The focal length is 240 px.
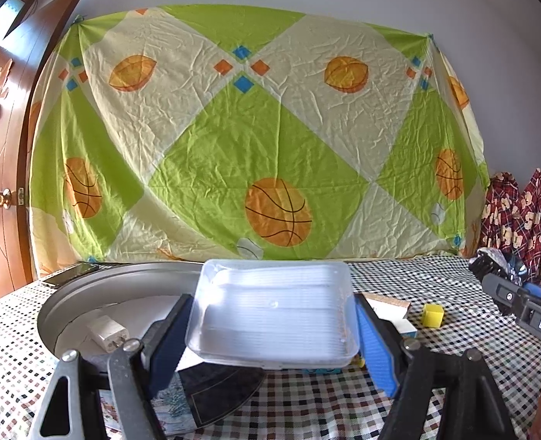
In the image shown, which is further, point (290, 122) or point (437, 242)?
point (437, 242)

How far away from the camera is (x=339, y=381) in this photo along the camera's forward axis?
182mm

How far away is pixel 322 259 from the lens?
0.58 meters

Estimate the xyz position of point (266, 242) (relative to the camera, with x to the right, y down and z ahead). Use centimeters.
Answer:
(-0.9, 5.3, 55.3)

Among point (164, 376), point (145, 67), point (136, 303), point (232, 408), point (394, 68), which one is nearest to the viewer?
point (164, 376)

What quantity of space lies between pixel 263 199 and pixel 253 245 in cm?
11.2

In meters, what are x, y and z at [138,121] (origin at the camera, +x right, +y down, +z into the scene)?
(-0.318, -0.244, 0.474)

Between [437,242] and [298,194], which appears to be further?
[437,242]

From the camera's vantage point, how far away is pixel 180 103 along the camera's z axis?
0.48m

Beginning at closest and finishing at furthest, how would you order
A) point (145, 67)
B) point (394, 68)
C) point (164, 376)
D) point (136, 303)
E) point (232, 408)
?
point (164, 376) → point (232, 408) → point (136, 303) → point (145, 67) → point (394, 68)

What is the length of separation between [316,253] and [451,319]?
35.9 centimetres

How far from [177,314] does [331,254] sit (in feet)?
1.73

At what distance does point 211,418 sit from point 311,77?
659 mm

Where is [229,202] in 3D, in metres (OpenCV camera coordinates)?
(-0.091, -0.039, 0.524)

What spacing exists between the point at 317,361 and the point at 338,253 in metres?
0.52

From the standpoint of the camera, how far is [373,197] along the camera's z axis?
1.841 feet

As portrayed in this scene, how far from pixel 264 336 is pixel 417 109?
0.74 metres

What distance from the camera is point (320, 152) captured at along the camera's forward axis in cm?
53.4

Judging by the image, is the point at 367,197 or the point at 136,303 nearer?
the point at 136,303

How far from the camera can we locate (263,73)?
19.65 inches

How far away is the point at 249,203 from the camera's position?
1.736 feet

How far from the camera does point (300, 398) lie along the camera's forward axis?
0.531 feet

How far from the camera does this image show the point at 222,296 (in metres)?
0.11
